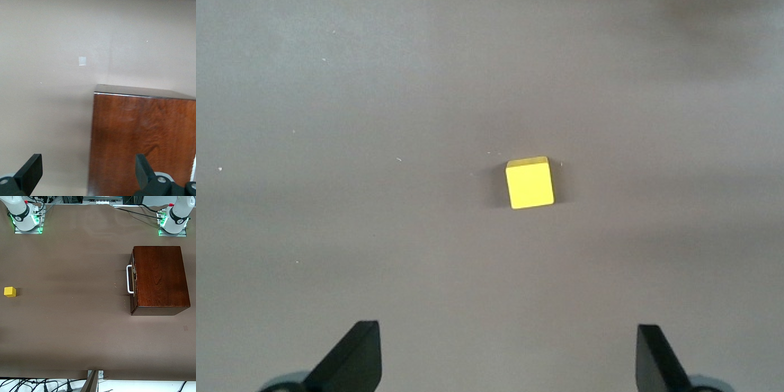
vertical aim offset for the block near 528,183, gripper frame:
up: 1.2 cm
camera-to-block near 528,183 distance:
49.8 cm
